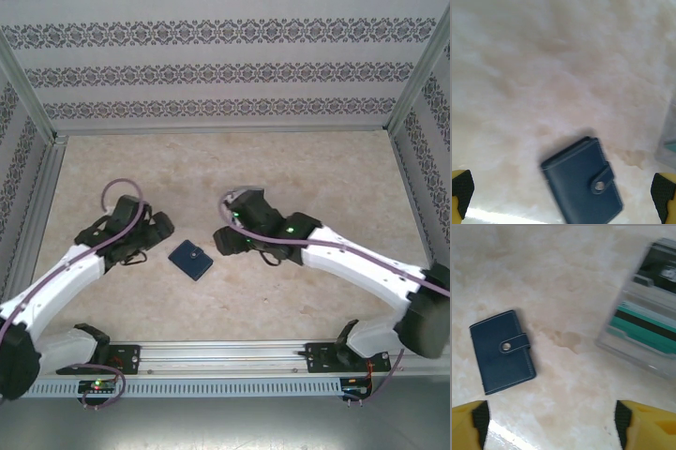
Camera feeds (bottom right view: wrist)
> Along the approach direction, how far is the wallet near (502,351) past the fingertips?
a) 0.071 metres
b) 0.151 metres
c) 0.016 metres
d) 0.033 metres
b
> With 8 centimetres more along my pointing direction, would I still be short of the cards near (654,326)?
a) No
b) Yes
b
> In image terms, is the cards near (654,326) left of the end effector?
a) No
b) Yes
a
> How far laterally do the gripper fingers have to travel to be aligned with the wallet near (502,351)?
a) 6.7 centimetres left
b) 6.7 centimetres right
a
